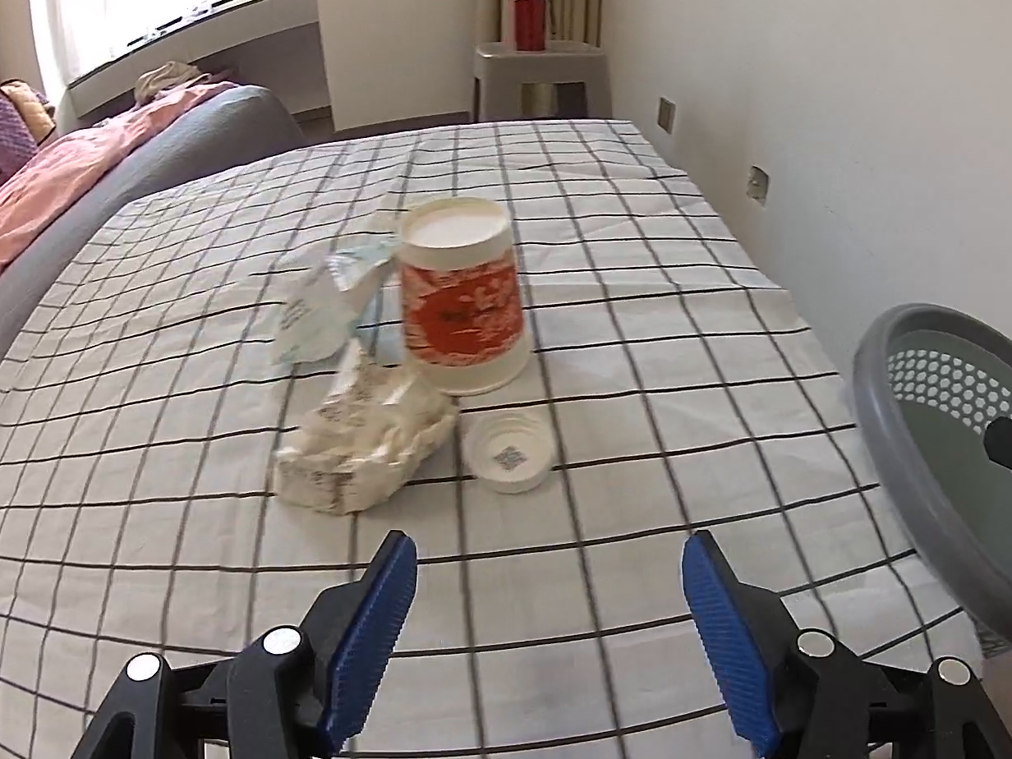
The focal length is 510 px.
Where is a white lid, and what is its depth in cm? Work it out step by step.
Position in the image: (507, 448)
Endpoints: (465, 458), (555, 447)
Span in the image = √((555 - 465)² + (458 - 447)²) = 91 px
Physical span ≈ 4.1 cm
Distance from the camera = focal length × physical span / span in the image = 510 × 4.1 / 91 = 23.0 cm
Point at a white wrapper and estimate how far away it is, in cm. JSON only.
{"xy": [379, 419], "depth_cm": 18.9}
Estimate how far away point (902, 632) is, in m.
0.17
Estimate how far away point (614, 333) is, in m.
0.28
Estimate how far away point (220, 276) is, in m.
0.33
